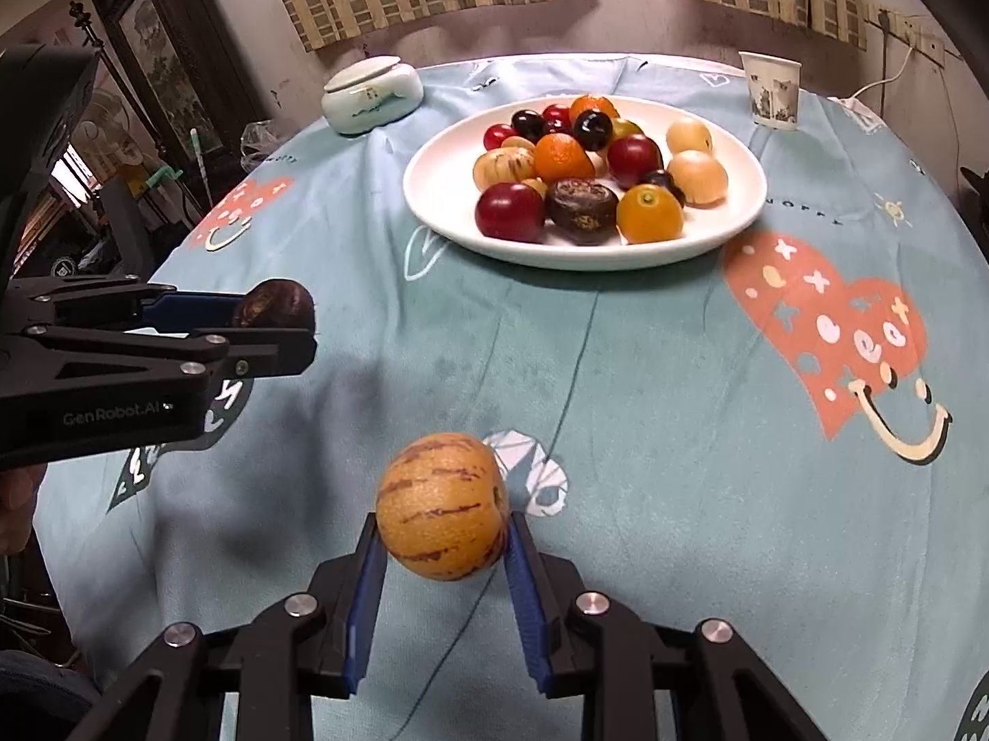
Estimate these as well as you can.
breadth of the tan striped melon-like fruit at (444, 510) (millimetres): 34
